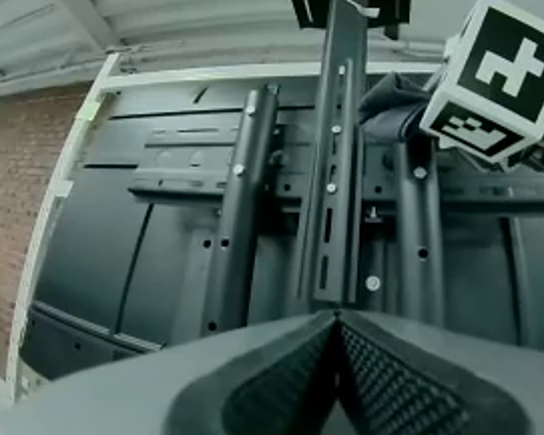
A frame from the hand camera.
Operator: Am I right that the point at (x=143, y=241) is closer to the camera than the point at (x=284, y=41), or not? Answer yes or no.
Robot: yes
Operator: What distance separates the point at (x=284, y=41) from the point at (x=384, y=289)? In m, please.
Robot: 1.797 m
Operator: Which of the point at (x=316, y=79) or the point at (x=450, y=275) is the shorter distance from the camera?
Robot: the point at (x=450, y=275)
